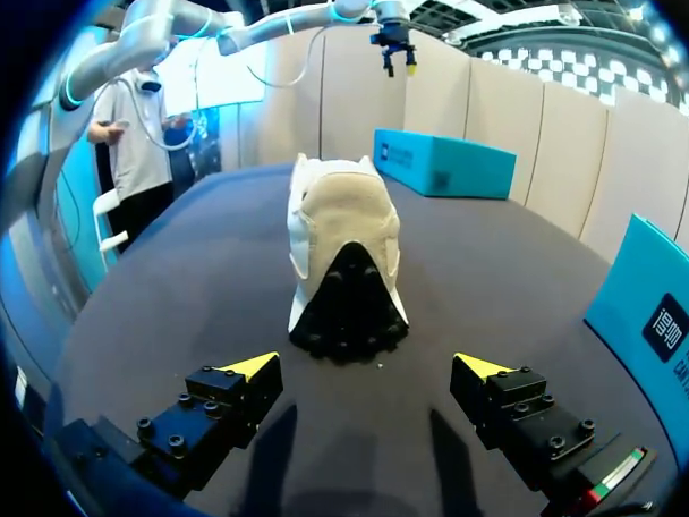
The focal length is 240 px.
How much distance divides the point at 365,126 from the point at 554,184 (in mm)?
1951

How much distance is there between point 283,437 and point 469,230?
37.8 cm

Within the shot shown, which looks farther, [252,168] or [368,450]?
[252,168]

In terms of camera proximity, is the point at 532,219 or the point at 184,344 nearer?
the point at 184,344

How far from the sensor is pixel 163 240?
1.105ft

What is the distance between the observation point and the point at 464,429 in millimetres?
106

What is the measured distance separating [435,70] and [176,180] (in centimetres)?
243.2

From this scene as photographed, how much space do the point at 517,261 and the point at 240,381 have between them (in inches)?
13.82

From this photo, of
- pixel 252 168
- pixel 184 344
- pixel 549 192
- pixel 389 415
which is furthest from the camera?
pixel 549 192

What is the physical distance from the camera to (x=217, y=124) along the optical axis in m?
1.691

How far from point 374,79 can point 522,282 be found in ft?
6.378

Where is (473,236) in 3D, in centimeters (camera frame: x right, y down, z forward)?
(20.1, -3.7, 33.6)

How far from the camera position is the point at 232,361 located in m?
0.156

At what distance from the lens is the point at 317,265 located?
0.137 metres

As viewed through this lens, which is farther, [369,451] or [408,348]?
[408,348]

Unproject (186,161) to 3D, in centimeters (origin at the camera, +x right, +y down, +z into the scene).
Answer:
(-145.6, -89.0, 169.8)

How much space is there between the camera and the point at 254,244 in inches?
12.24

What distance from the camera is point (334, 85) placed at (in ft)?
5.120

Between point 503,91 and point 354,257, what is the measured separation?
2661mm

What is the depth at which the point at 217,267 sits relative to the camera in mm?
265

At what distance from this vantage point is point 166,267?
0.267m

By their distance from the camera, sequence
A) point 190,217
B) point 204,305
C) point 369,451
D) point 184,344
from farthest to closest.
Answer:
point 190,217 → point 204,305 → point 184,344 → point 369,451

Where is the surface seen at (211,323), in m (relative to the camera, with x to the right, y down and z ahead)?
(-0.122, 0.057, 0.187)
